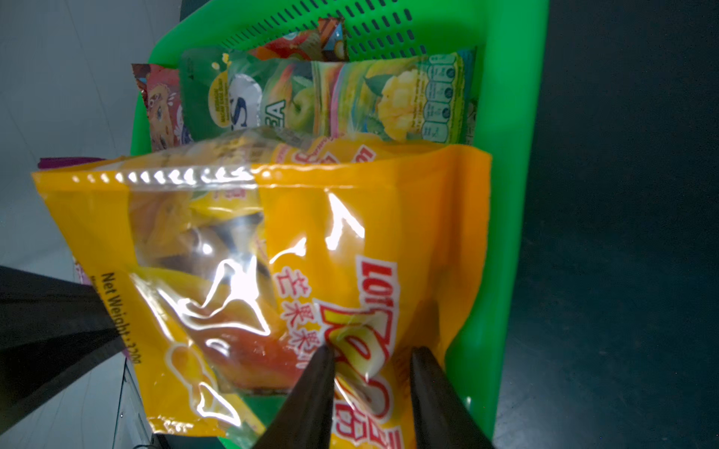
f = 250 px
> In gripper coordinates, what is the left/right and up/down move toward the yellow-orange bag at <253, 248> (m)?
left 0.042 m, then up 0.041 m
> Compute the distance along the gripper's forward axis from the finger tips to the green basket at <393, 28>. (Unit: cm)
12.8 cm
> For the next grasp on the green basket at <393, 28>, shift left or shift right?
right
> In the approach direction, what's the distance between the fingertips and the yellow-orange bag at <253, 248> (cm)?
1.2 cm
